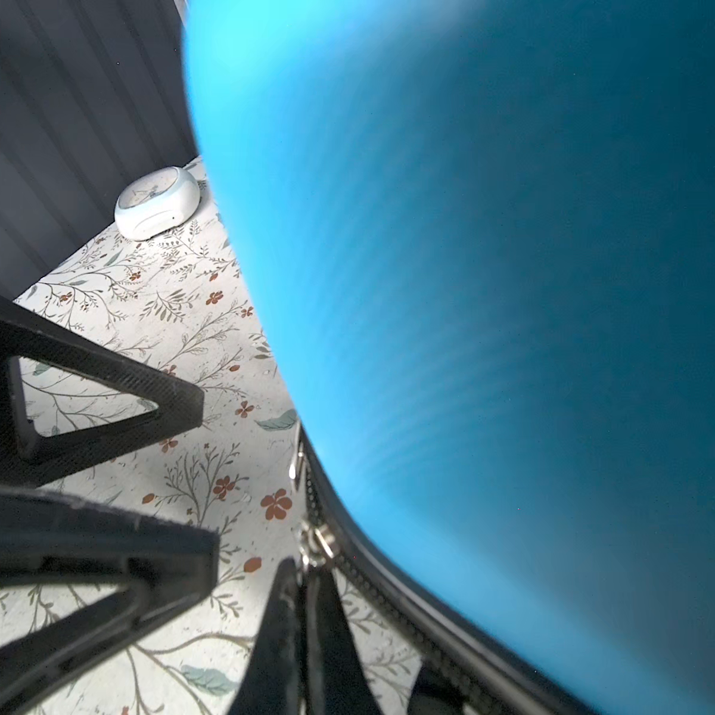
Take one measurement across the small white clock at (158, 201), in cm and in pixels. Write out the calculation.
Actual size ≈ 10.2 cm
Edge pixels: (116, 222), (197, 183)
Apparent size = √((197 − 116)² + (222 − 183)²) = 90 px
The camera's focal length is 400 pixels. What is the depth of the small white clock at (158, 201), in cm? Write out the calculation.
Depth = focal length × actual size ÷ apparent size = 400 × 10.2 ÷ 90 = 45.3 cm
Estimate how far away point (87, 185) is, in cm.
56.3
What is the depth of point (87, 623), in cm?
7.8
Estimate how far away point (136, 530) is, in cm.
7.5
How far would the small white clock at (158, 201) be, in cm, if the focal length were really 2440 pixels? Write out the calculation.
Depth = focal length × actual size ÷ apparent size = 2440 × 10.2 ÷ 90 = 276.5 cm
